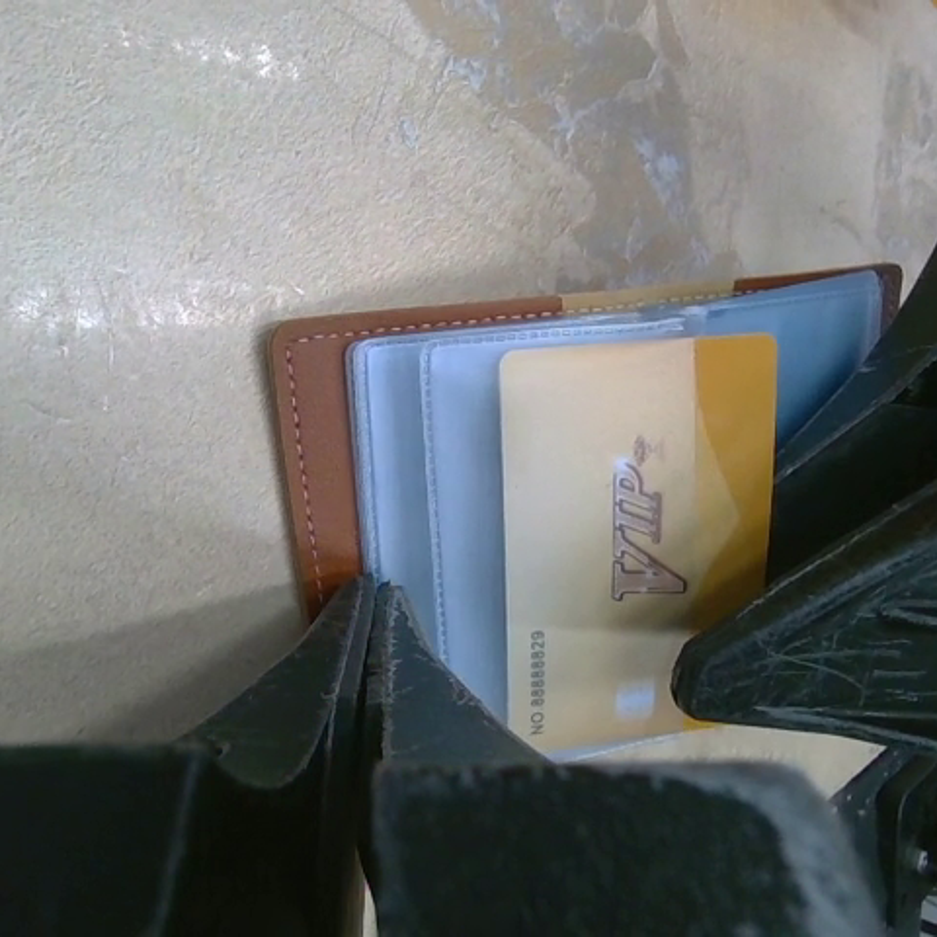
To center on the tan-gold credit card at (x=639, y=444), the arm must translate right.
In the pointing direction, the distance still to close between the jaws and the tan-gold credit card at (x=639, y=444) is 18 mm.
